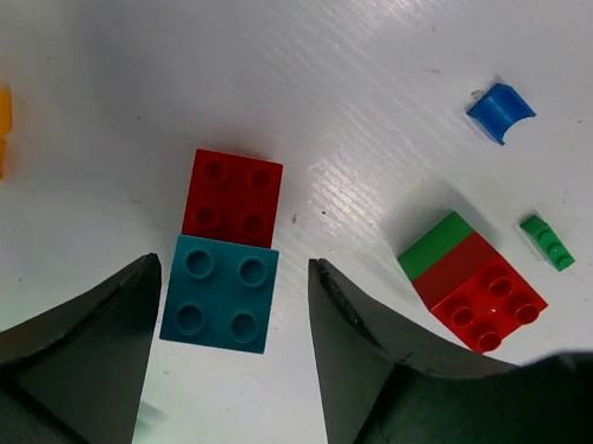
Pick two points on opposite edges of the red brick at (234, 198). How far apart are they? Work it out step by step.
Real size ≈ 3.1 cm
Edges: (189, 191), (277, 206)
Size in pixels = √((277 - 189)² + (206 - 191)²) = 89 px
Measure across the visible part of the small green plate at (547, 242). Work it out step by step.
Real size ≈ 2.6 cm
Edges: (528, 217), (566, 267)
Size in pixels = √((566 - 528)² + (267 - 217)²) = 63 px
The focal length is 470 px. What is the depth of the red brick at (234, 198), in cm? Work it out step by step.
Distance = focal length × real size / size in pixels = 470 × 3.1 / 89 = 16.4 cm
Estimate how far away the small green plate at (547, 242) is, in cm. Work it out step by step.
Distance = focal length × real size / size in pixels = 470 × 2.6 / 63 = 19.4 cm
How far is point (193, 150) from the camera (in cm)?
18.0
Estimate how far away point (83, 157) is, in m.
0.180
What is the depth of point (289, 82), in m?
0.170
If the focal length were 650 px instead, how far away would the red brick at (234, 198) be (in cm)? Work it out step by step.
Distance = focal length × real size / size in pixels = 650 × 3.1 / 89 = 22.6 cm
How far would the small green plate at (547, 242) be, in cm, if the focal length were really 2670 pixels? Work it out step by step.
Distance = focal length × real size / size in pixels = 2670 × 2.6 / 63 = 110.2 cm
